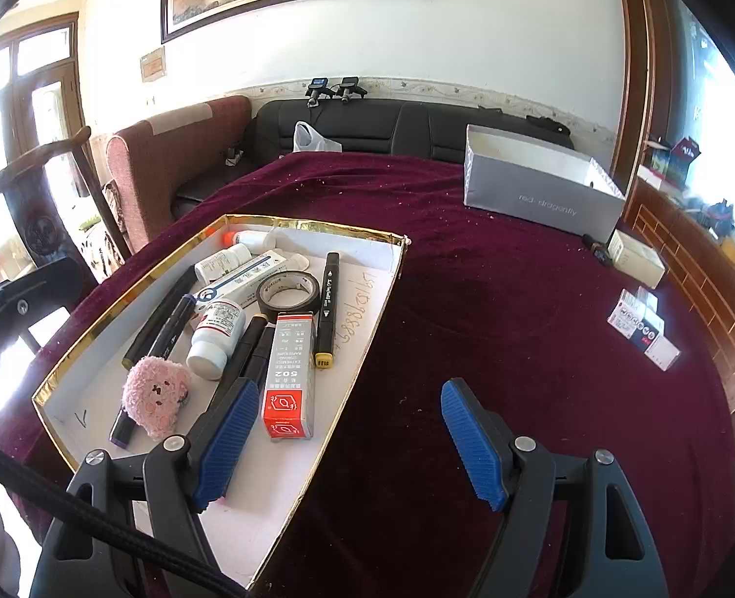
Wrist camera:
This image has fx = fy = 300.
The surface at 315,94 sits 134.5 centimetres from the camera.
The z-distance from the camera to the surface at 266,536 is 12.4 centimetres.
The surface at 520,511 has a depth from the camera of 4.8 centimetres.
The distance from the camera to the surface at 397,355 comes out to 23.6 centimetres.
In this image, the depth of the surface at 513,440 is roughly 7.3 centimetres.
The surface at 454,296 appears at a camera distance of 29.3 centimetres.
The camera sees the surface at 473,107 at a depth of 135.4 centimetres.
